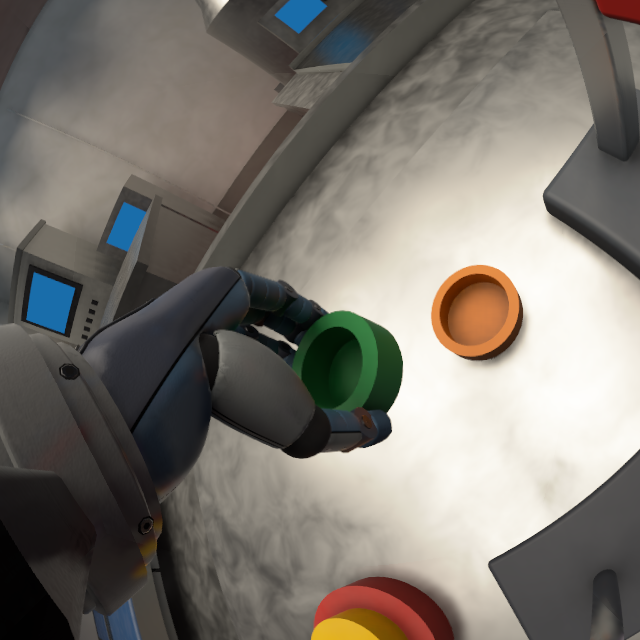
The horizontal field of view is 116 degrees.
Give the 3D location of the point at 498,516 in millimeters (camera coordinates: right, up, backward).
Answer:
(129, -143, -172)

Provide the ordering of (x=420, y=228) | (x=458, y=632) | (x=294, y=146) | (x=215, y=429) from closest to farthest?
(x=458, y=632) → (x=420, y=228) → (x=215, y=429) → (x=294, y=146)

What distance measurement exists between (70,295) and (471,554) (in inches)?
129.00

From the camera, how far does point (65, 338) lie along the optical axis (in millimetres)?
2583

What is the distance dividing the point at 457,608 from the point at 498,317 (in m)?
0.241

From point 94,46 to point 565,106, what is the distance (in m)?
3.586

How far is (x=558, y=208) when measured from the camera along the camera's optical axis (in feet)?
0.614

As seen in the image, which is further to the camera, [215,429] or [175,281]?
[175,281]

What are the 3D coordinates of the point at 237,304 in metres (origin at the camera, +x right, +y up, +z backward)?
(-0.027, 0.005, -0.102)

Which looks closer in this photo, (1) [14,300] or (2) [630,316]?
(2) [630,316]

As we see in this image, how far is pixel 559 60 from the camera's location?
209 mm

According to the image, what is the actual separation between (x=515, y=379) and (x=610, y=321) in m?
0.086

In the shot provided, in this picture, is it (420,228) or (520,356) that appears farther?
(420,228)

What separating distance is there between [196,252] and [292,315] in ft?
5.902

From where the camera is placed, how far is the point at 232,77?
2378 mm

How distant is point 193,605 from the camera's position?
1.522ft

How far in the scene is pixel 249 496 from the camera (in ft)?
1.229

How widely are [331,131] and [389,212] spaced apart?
0.345 m

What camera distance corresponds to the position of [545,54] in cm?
22.4

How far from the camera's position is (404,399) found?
0.266 meters

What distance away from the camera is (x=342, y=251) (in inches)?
15.39

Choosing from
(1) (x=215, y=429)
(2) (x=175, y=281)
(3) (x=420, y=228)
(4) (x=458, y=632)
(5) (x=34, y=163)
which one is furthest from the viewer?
(5) (x=34, y=163)

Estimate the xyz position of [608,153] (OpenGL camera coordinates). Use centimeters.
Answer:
(23.0, 13.3, -15.1)
